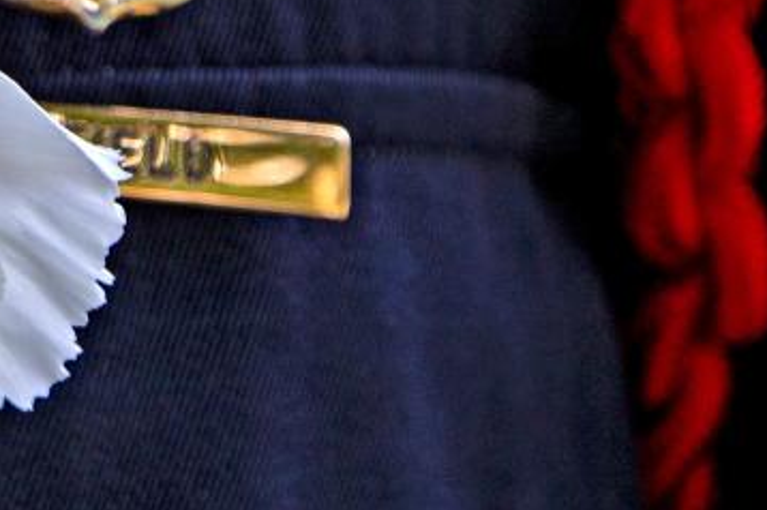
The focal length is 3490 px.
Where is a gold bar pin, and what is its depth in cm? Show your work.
Pixel: (223, 159)
Edge pixels: (52, 110), (350, 181)
Size in pixels = √((350 - 52)² + (181 - 110)²) = 306 px
Real size ≈ 2.6 cm
Depth = focal length × real size / size in pixels = 3490 × 2.6 / 306 = 29.7 cm
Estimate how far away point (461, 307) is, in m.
0.30
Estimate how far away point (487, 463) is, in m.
0.30
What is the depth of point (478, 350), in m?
0.30
